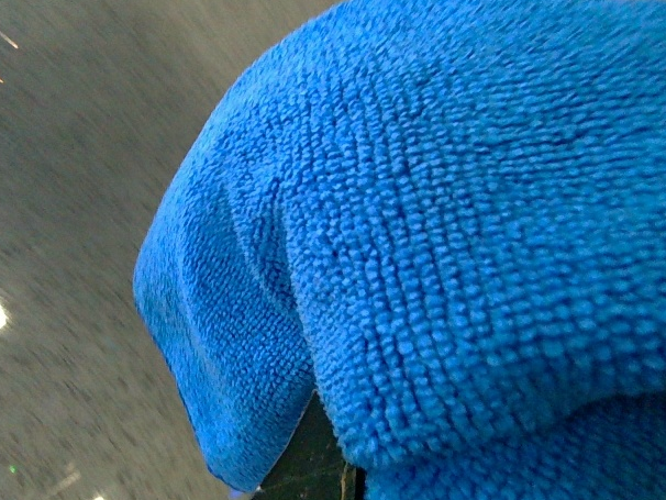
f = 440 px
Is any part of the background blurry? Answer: Yes, it is blurry.
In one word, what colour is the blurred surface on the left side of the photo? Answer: Grey
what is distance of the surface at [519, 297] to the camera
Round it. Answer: 6 cm
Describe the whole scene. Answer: A bright blue, textured cloth fills most of the view, hanging in folds close to the camera. Behind it on the left is a blurry greyish surface with a few small bright spots. A dark area shows beneath the cloth near the bottom.
